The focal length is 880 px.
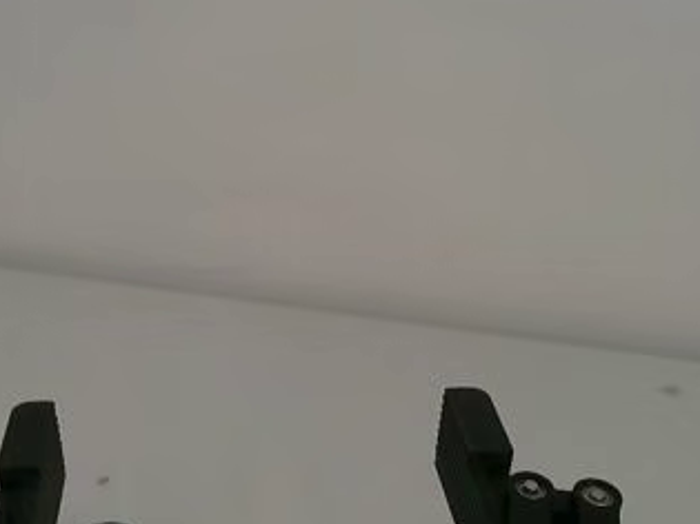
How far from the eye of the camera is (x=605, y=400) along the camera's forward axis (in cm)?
42.0

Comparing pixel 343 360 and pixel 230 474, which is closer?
pixel 230 474

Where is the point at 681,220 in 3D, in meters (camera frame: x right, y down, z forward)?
(0.155, -0.019, 0.443)

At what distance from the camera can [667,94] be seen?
1.364 feet

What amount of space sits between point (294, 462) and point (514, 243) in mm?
167

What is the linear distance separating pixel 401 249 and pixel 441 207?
0.096 feet

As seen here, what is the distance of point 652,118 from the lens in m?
0.421

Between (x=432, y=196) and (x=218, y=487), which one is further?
(x=432, y=196)

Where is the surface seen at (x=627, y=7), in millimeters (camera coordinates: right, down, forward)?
(116, -107, 398)

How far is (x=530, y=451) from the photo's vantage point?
15.01 inches

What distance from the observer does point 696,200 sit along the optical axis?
43.9cm

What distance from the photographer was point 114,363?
15.53 inches

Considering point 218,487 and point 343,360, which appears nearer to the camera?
point 218,487

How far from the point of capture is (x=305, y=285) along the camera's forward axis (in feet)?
1.516

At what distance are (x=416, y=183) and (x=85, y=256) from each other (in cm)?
18.1

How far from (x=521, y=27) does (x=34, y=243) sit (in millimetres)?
270

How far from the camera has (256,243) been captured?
45.5cm

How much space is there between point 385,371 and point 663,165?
6.28 inches

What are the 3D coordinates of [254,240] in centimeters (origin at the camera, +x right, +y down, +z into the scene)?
(-5.0, -1.1, 45.4)

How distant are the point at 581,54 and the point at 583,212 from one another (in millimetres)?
76

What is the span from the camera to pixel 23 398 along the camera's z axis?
0.363 metres
